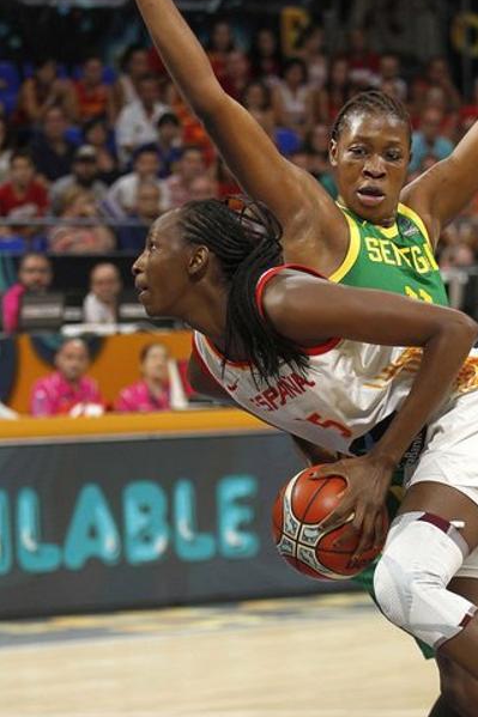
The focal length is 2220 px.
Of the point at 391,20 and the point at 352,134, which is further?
the point at 391,20

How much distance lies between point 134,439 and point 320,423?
7434 mm

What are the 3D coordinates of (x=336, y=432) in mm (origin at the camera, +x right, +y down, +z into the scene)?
(223, 171, 5099)

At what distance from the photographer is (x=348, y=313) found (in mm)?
4744

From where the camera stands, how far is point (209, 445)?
1268 cm

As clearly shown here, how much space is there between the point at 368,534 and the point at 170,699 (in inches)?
178

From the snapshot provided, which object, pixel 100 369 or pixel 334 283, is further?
pixel 100 369

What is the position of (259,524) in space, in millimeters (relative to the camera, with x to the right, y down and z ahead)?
(117, 959, 12753)

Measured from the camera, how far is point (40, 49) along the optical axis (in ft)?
60.0

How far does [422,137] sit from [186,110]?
1998 millimetres

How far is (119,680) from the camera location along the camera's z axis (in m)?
9.83

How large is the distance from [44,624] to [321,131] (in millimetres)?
7393

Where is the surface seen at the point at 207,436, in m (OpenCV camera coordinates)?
(-0.18, 0.45, 12.70)

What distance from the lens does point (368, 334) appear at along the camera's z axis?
4.76 metres

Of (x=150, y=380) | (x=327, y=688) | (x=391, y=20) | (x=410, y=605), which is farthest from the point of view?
(x=391, y=20)

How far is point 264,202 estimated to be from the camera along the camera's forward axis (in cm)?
521

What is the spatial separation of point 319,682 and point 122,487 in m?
3.08

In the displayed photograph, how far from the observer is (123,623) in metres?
11.9

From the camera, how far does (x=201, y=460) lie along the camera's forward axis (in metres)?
12.6

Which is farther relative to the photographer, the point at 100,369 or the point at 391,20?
the point at 391,20

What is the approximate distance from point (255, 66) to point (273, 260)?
1429cm

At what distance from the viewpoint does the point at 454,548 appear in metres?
4.85

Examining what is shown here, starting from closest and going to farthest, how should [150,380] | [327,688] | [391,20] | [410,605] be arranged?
[410,605], [327,688], [150,380], [391,20]
